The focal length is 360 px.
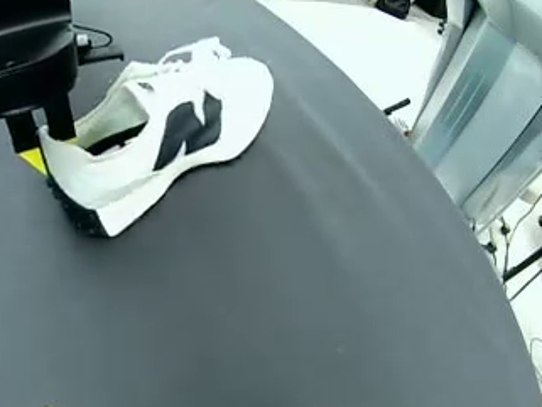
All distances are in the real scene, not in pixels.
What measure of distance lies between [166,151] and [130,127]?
0.053m

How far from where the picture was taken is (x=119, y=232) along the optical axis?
1.046 feet

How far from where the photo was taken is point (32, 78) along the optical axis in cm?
13.8

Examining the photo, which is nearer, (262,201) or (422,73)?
(262,201)

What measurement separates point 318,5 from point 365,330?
3.139 meters

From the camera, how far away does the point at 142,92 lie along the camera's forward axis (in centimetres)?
32.1

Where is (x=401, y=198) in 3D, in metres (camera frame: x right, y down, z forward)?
(0.166, -0.013, 0.436)

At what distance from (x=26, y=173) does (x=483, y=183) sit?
0.882 metres

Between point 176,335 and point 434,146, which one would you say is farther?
point 434,146

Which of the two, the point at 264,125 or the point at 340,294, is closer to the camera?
the point at 340,294

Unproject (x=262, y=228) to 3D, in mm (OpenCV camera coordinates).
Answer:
(-9, 26, 361)

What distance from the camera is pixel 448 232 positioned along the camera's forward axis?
424 millimetres

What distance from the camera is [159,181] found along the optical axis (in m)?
0.336

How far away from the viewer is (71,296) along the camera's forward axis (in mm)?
276

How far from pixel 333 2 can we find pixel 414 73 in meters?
1.183

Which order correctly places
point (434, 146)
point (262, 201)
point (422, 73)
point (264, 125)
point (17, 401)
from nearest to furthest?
point (17, 401) → point (262, 201) → point (264, 125) → point (434, 146) → point (422, 73)

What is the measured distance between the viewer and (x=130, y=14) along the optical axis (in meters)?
0.627

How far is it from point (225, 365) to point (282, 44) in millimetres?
552

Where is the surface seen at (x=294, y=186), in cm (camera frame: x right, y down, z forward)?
(2.7, -1.9, 40.5)

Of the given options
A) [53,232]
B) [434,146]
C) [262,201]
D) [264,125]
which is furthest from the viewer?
[434,146]

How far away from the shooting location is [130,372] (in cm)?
25.0

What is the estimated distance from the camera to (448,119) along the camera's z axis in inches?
27.80

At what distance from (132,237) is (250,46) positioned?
0.422m
